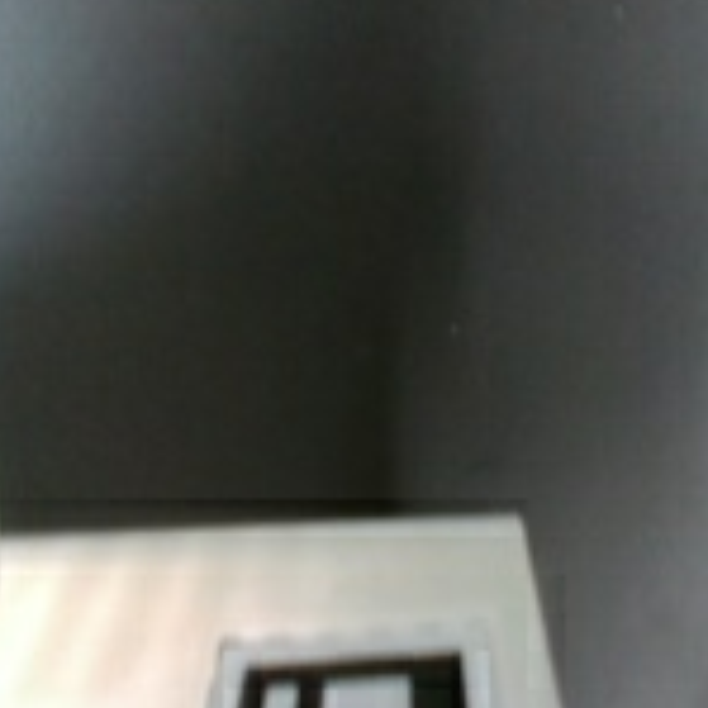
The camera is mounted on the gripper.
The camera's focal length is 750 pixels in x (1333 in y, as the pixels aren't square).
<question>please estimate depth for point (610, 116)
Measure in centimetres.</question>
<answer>9.9</answer>
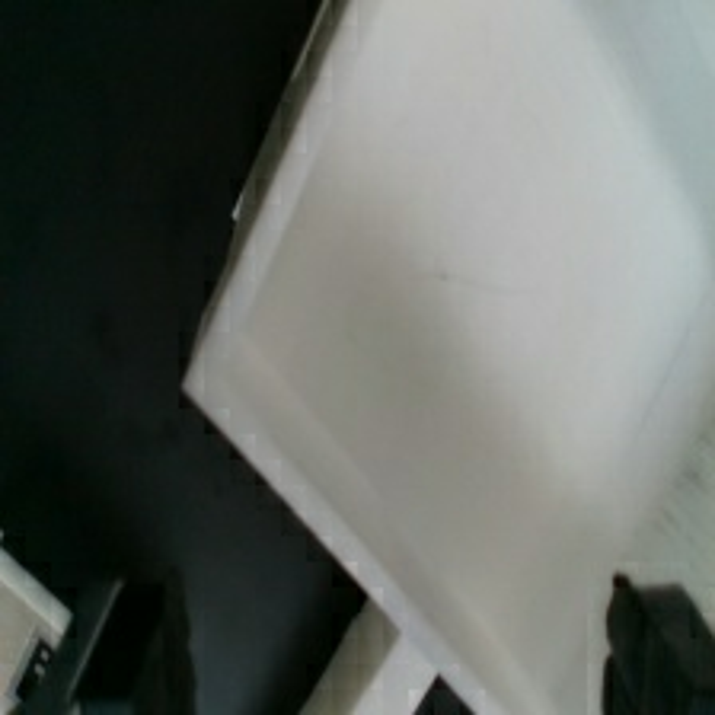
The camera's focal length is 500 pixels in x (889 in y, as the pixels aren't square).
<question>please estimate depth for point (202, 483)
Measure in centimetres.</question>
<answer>21.1</answer>
